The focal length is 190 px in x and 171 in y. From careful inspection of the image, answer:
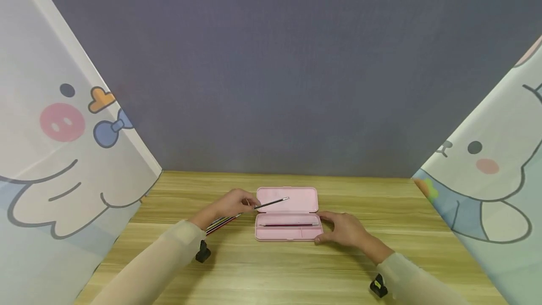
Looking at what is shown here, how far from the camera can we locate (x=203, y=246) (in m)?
0.429

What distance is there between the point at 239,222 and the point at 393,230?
0.469 meters

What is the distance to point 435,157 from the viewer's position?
0.664m

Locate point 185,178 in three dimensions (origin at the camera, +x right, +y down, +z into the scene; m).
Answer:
(-0.328, 0.110, 0.718)

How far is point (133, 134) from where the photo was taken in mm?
592

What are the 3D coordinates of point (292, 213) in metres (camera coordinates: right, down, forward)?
(0.064, 0.215, 0.605)

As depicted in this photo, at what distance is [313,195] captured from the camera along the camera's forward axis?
0.632 m

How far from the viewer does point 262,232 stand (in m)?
0.567

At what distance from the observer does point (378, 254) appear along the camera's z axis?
0.425 m

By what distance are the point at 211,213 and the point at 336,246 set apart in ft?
1.185

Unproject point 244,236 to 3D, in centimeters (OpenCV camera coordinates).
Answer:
(-8.4, 27.2, 55.6)

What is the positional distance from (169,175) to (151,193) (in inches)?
3.82

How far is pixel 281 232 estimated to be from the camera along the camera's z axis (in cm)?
56.7

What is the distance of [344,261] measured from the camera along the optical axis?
50.8 cm

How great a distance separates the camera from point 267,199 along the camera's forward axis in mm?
605
